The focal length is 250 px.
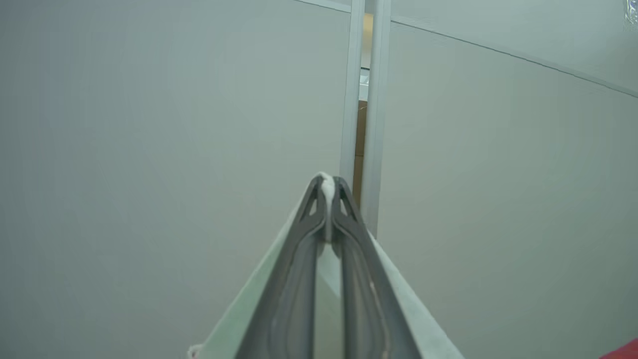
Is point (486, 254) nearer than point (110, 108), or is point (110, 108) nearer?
point (110, 108)

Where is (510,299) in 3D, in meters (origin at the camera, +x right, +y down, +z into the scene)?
(0.442, 0.297, 0.540)

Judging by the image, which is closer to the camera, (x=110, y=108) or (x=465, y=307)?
(x=110, y=108)

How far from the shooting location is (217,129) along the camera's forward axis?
421 millimetres

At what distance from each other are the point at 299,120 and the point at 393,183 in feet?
0.734

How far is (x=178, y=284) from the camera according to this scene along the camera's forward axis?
406 mm

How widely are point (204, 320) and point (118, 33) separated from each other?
506 millimetres

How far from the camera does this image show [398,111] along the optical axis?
0.503 metres

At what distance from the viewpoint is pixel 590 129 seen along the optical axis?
2.087 feet

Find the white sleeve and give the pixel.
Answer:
(413,318)

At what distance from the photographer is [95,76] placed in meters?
0.380

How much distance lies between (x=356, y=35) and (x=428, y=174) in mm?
318

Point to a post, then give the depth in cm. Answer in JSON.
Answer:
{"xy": [379, 99], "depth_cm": 47.8}

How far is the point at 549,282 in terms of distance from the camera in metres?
0.569

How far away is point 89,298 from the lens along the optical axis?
37.5cm

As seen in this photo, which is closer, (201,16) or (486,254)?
(201,16)

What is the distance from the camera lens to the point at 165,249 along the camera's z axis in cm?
40.4

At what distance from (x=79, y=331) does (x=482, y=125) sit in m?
0.868

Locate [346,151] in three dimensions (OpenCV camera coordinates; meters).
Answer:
(0.054, -0.037, 0.469)
